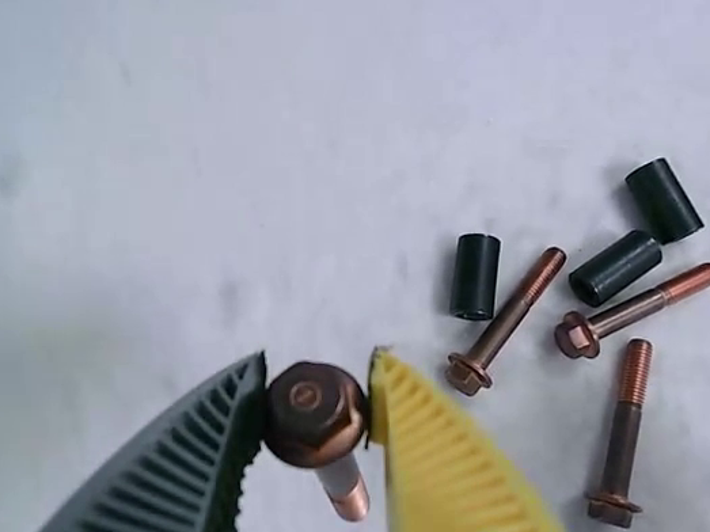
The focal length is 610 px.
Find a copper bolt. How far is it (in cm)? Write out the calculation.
Pixel: (610, 506)
Opposite edges: (613, 524), (625, 353)
Apparent span = √((625 - 613)² + (524 - 353)²) = 171 px
Physical span ≈ 6.7 cm
Depth = focal length × physical span / apparent span = 610 × 6.7 / 171 = 23.9 cm
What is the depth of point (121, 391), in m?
0.262
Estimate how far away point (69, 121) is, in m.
0.293
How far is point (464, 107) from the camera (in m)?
0.284
